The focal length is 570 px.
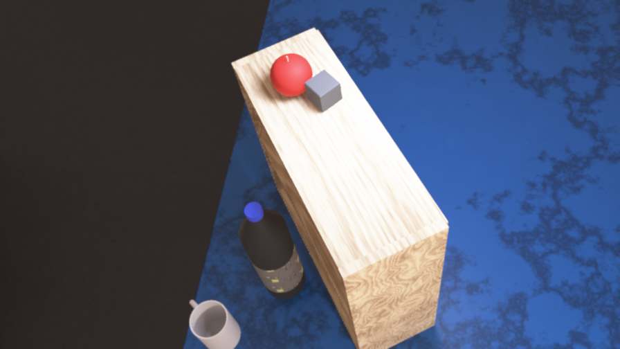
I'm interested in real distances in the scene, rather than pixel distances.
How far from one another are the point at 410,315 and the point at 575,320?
341 millimetres

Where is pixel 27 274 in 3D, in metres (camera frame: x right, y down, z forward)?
(-1.089, 0.385, 2.210)

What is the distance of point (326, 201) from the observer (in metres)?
0.815

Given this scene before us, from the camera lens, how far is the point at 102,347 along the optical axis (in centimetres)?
201.1

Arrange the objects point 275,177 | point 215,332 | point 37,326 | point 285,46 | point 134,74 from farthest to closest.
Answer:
point 134,74 → point 37,326 → point 275,177 → point 215,332 → point 285,46

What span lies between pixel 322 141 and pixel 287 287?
395mm

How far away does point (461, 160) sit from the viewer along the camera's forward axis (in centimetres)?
131.3

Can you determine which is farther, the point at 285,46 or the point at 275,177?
the point at 275,177

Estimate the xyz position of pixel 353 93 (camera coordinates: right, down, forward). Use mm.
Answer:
(69, -129, 913)

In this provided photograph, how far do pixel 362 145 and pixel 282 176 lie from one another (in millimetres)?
274

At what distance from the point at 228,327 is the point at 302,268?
18.7cm

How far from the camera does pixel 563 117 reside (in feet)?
4.389

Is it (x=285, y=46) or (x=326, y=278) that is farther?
(x=326, y=278)

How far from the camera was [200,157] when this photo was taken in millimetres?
2394

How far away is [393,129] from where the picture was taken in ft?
4.545

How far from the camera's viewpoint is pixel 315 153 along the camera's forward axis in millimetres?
861

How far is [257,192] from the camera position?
1.344m
